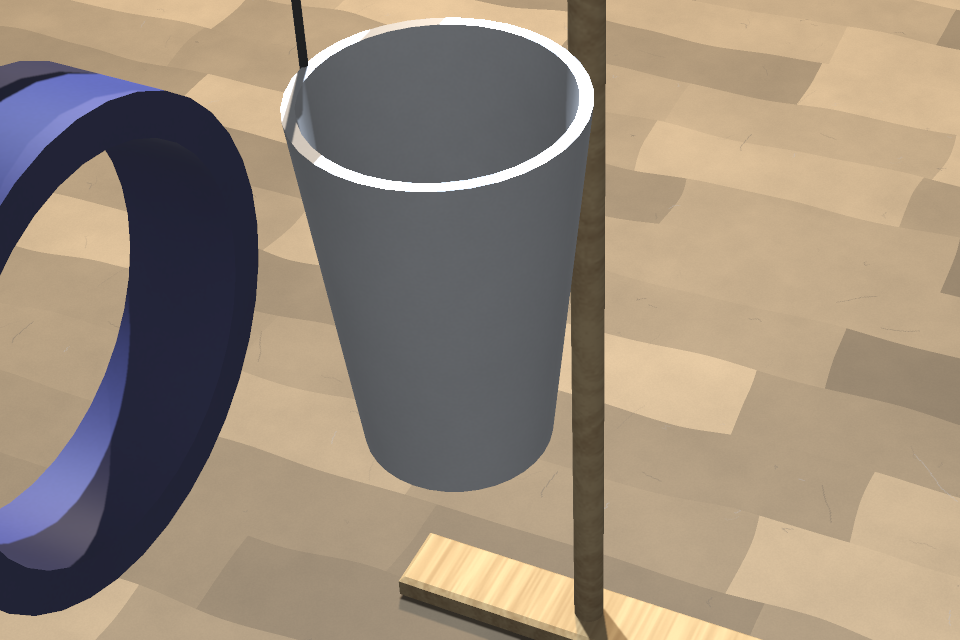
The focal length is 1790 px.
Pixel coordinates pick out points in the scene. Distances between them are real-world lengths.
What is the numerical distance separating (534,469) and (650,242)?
0.176 meters

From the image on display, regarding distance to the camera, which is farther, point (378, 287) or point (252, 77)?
point (252, 77)

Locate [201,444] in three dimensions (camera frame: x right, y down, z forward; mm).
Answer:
(-53, 24, 341)

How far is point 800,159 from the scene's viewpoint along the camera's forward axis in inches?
38.76

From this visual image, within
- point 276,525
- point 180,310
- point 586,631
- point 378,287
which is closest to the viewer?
point 180,310

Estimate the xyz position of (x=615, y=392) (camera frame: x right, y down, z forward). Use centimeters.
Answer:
(6.4, 3.4, 84.7)

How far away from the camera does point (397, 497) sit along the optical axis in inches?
31.53

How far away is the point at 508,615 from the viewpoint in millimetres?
732

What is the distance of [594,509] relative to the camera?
68.4 cm

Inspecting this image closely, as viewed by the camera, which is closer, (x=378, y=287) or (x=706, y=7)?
(x=378, y=287)

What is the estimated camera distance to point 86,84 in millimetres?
291

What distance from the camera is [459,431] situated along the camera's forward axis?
0.407 meters

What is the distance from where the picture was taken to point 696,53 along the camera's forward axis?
107.1 centimetres

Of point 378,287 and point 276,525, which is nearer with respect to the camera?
point 378,287

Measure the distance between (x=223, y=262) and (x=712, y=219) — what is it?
0.636 meters

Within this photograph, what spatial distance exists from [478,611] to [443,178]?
1.147 feet

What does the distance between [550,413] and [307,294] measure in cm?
50.0

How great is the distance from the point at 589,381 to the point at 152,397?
31.4 cm

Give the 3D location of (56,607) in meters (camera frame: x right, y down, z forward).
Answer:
(-0.073, 0.050, 0.309)

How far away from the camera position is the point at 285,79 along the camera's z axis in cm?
106.9

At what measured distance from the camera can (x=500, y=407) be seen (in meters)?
0.405

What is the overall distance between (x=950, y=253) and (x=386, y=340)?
1.934 ft

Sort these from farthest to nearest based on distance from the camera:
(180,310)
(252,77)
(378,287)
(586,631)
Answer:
(252,77) → (586,631) → (378,287) → (180,310)
